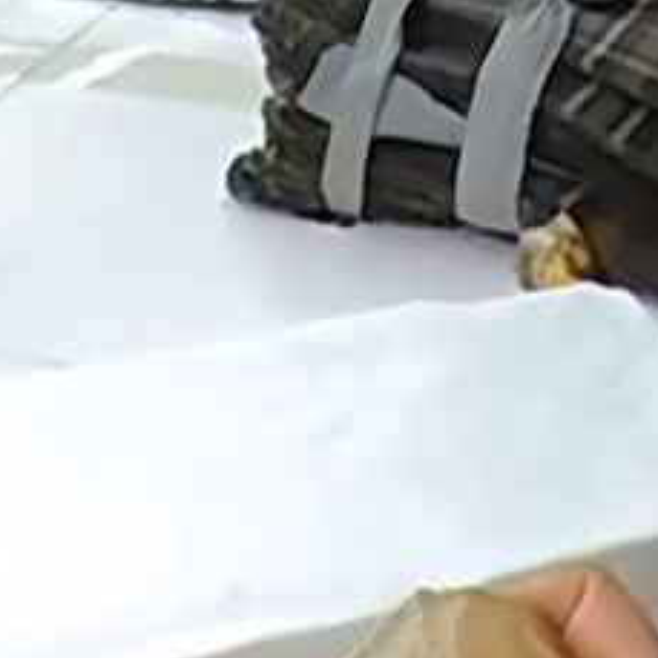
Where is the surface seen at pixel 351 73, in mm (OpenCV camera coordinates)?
(11, -119, 803)

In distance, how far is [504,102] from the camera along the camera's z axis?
76.8 cm

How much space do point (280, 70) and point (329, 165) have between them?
50 millimetres

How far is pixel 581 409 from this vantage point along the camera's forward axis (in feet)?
2.019

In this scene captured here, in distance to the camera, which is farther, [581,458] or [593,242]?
[593,242]

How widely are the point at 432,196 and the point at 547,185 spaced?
5.9 cm

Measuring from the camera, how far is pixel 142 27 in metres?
1.069

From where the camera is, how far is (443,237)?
31.80 inches

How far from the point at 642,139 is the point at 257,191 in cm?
19.1

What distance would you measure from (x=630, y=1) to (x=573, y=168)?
0.357 feet

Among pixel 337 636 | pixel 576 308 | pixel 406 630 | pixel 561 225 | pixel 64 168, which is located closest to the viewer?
pixel 406 630

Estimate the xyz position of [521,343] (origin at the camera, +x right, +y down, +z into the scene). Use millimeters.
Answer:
(74, 6, 656)

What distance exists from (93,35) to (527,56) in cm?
36.8

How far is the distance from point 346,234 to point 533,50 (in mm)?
128

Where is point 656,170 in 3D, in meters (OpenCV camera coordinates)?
(0.147, -0.071, 0.763)

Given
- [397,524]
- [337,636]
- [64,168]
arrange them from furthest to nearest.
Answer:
1. [64,168]
2. [397,524]
3. [337,636]

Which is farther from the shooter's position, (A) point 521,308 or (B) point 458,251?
(B) point 458,251

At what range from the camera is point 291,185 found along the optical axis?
2.717 feet

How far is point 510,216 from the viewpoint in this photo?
2.588 ft

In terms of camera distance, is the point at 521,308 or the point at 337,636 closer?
the point at 337,636

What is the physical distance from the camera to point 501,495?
0.595m

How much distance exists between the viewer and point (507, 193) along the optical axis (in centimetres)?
78.4

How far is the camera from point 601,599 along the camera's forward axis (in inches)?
16.14
